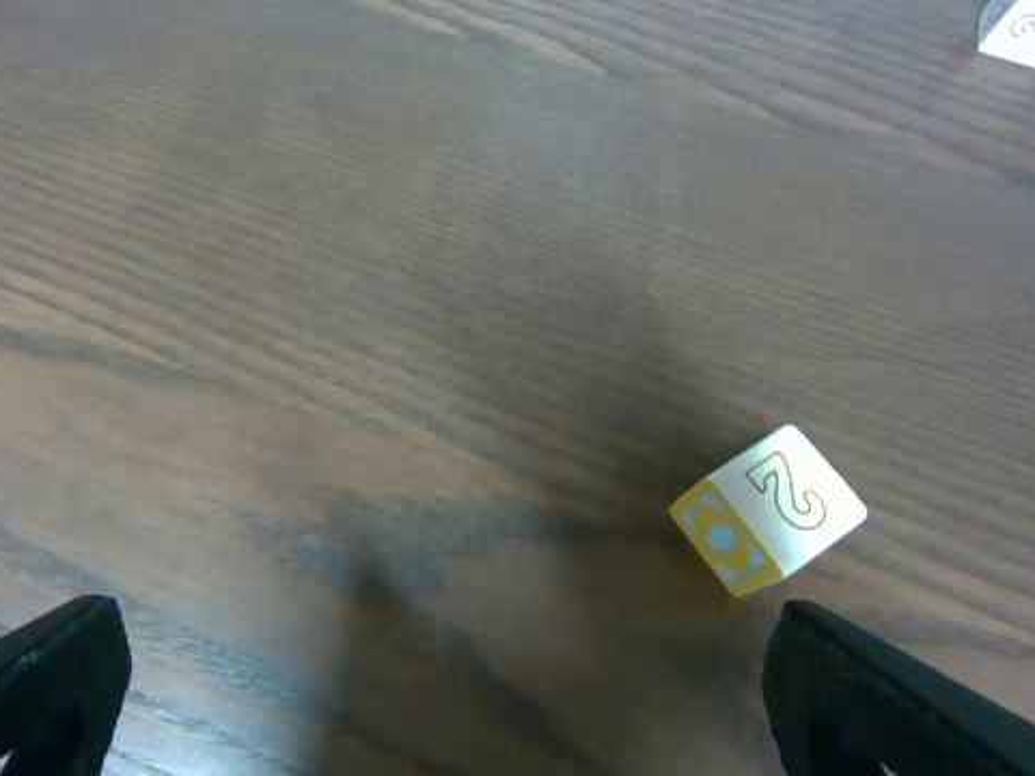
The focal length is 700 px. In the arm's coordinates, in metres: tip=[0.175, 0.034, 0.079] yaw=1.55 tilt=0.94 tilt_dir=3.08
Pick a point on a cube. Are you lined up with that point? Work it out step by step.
Cube: pixel (773, 507)
Where the gripper would land if lowered vertically: (414, 690)
Offset right in the picture ≈ 0.086 m
Offset up in the picture ≈ 0.040 m
Picture right, in the arm's axes = (cos(yaw), sin(yaw)) = (cos(1.55), sin(1.55)) = (0.021, 1.000)
Picture up, in the arm's axes = (-sin(yaw), cos(yaw)) = (-1.000, 0.021)
Move = offset right × picture right + offset up × picture up = 0.086 × (0.021, 1.000) + 0.040 × (-1.000, 0.021) = (-0.038, 0.087) m
Target = tip + move = (0.175, 0.034) + (-0.038, 0.087) = (0.137, 0.121) m
Distance to move = √((-0.038)² + 0.087²) = 0.095 m
Lined up (within 0.02 m)? 0.095 ≥ 0.02, so no
